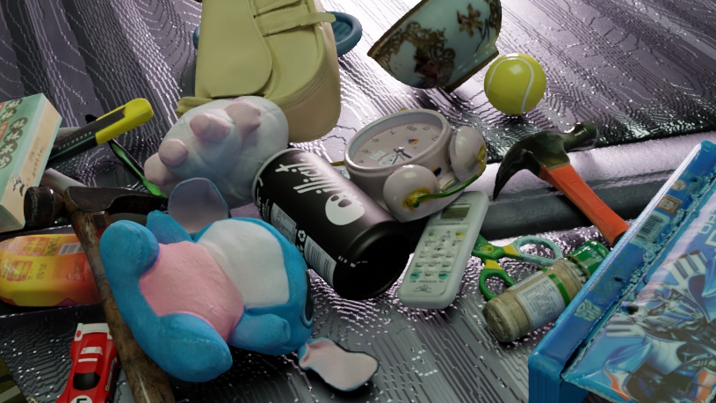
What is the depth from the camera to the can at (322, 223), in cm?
71.0
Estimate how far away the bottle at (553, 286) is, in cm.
65.0
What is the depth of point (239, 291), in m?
0.562
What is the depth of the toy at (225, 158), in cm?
74.1
